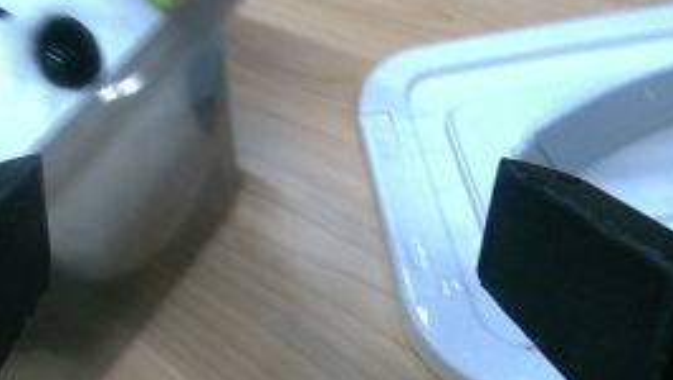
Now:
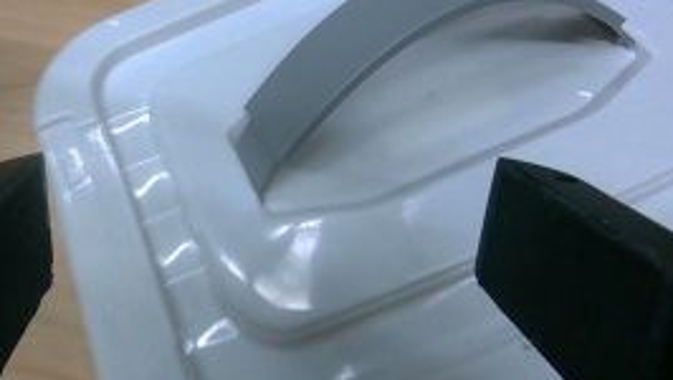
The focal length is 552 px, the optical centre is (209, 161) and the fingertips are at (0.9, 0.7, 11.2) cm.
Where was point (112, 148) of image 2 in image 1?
[417, 141]
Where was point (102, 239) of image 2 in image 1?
[407, 201]
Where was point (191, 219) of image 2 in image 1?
[475, 200]
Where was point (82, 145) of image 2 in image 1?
[396, 134]
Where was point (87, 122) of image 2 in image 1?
[401, 120]
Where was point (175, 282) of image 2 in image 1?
[458, 241]
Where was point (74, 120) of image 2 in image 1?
[391, 115]
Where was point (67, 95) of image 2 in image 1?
[386, 96]
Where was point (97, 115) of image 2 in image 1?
[408, 116]
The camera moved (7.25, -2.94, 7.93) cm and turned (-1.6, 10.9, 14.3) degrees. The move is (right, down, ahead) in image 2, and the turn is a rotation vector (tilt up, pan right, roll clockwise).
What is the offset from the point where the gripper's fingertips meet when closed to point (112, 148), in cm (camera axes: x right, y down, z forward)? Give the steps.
In image 1: (417, 141)
Lens distortion: small
Corrected for the turn = (417, 141) rotated by (1.6, -10.9, -14.3) degrees = (293, 91)
Parallax in x = 293 - 112 = 181 px
Pixels from centre = 293 - 209 = 84 px
Depth = (focal length * move right - pixels from centre * move ahead) / parallax = (552 * 7.25 - 84 * 7.93) / 181 = (4002 - 666.12) / 181 = 3335.88 / 181 = 18.4 cm
Right of the camera = (x - centre x) * depth / focal length = (112 - 209) * 18.4 / 552 = -3.2 cm
Down from the camera = (y - centre y) * depth / focal length = (148 - 161) * 18.4 / 552 = -0.4 cm
From the fingertips = (right, down, depth) - fingertips = (-3.2, -0.4, 18.4) - (0.9, 0.7, 11.2) = (-4.1, -1.1, 7.2) cm
Between the fingers? no
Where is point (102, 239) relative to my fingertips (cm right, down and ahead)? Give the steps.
In image 1: (407, 201)
Lens distortion: small
Corrected for the turn = (407, 201) rotated by (1.6, -10.9, -14.3) degrees = (297, 149)
Parallax in x = 297 - 102 = 195 px
Pixels from centre = 297 - 209 = 88 px
Depth = (focal length * move right - pixels from centre * move ahead) / parallax = (552 * 7.25 - 88 * 7.93) / 195 = (4002 - 697.84) / 195 = 3304.16 / 195 = 16.9 cm
Right of the camera = (x - centre x) * depth / focal length = (102 - 209) * 16.9 / 552 = -3.3 cm
Down from the camera = (y - centre y) * depth / focal length = (239 - 161) * 16.9 / 552 = 2.4 cm
From the fingertips = (right, down, depth) - fingertips = (-3.3, 2.4, 16.9) - (0.9, 0.7, 11.2) = (-4.2, 1.7, 5.7) cm
Between the fingers? no
